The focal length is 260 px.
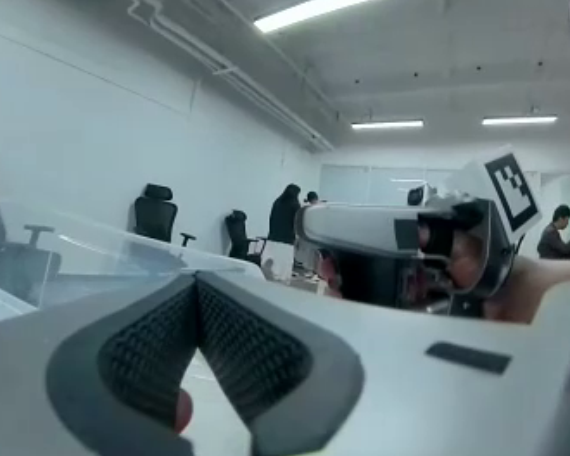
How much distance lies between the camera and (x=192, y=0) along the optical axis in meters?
2.02

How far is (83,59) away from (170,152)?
150.6 cm

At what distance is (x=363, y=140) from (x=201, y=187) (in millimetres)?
3964

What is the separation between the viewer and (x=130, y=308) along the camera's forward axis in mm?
79

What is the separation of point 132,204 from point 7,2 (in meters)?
2.50

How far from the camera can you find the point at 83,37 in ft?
5.12

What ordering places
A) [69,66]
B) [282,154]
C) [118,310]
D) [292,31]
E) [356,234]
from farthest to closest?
[282,154] → [292,31] → [69,66] → [356,234] → [118,310]

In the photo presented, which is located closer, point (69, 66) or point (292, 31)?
point (69, 66)

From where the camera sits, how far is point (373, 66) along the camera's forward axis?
4048 mm

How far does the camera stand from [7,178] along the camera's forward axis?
1.43 metres

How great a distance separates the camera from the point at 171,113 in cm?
275.1

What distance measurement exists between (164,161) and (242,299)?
3.19 m

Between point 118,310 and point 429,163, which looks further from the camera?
point 429,163

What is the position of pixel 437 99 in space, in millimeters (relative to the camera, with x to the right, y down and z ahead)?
(3328, -2369, 5010)

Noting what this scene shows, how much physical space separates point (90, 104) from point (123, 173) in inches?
33.16

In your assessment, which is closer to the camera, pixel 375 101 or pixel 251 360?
pixel 251 360

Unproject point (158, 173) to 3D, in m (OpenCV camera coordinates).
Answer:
(-1.480, -0.596, 2.815)

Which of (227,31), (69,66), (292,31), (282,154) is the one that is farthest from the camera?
(282,154)

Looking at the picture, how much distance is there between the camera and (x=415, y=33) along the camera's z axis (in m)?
3.08

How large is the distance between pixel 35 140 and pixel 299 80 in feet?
13.80

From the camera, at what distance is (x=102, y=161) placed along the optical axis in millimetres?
2183

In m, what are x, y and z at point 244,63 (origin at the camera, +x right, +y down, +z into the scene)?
(-0.449, -2.245, 3.127)

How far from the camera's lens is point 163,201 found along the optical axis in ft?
9.20
